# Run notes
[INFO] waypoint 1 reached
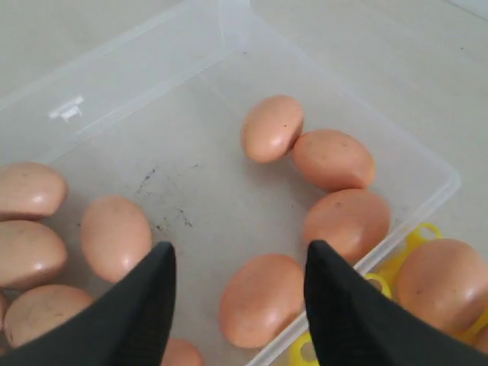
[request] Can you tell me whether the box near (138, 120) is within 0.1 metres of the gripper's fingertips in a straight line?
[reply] no
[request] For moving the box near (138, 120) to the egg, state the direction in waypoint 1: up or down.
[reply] down
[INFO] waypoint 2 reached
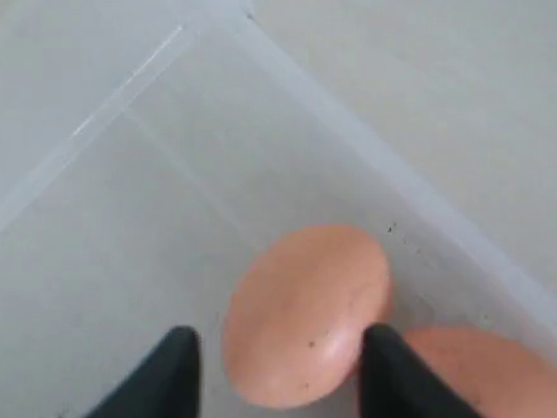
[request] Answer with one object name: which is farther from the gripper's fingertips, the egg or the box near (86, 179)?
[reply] box
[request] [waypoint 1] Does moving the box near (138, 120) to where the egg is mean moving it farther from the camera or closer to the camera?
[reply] closer
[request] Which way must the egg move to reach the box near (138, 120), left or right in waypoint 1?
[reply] left
